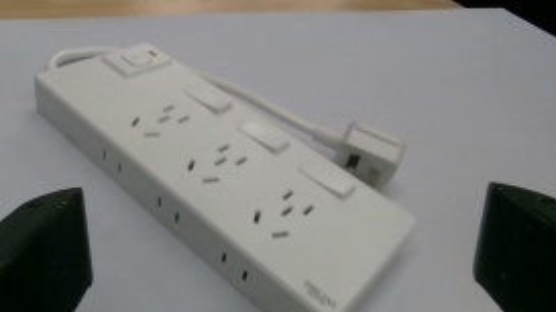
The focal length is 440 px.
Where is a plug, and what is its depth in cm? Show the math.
Pixel: (369, 153)
Edge pixels: (340, 140), (395, 167)
Span in pixels = √((395 - 340)² + (167 - 140)²) = 61 px
Real span ≈ 3.4 cm
Depth = focal length · real span / span in pixels = 440 · 3.4 / 61 = 24.5 cm
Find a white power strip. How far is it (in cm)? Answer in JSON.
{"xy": [298, 233], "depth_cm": 20.3}
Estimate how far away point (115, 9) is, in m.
0.44
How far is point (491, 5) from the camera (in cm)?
115.4
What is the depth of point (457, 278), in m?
0.23
